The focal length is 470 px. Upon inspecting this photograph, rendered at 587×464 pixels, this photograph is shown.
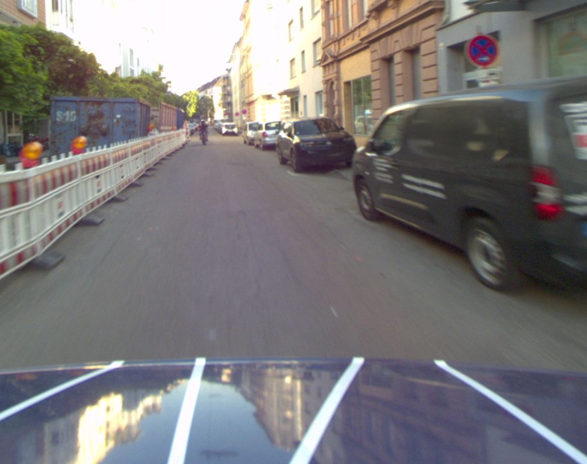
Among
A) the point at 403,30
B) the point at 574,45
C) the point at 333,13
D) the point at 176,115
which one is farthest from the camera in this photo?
the point at 176,115

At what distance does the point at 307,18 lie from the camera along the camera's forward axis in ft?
86.9

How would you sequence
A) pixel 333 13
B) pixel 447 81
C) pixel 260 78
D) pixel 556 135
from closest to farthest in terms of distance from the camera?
pixel 556 135
pixel 447 81
pixel 333 13
pixel 260 78

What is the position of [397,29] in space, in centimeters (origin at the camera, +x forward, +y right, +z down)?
(1338, 296, -584)

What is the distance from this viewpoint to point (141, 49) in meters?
69.2

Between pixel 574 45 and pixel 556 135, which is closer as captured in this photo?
pixel 556 135

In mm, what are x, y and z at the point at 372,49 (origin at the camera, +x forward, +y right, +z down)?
(16048, 2673, -6296)

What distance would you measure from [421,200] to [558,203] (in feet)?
5.43

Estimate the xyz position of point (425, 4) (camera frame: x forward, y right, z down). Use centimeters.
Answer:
(1206, 340, -591)

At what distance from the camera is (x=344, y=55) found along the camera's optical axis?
19740 mm

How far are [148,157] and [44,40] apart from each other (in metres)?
6.03

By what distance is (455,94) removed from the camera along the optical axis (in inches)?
447

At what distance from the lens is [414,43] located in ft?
42.5

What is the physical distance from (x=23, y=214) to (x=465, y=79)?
10.1 m

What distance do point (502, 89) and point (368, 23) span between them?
925 cm

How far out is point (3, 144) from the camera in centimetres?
2117

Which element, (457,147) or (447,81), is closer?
(457,147)

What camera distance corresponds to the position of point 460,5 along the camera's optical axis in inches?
431

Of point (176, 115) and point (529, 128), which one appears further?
point (176, 115)

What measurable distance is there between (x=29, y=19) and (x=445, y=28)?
24037 millimetres

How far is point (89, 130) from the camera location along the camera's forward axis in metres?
12.0

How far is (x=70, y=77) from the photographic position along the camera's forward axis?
1485cm

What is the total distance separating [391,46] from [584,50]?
6389mm
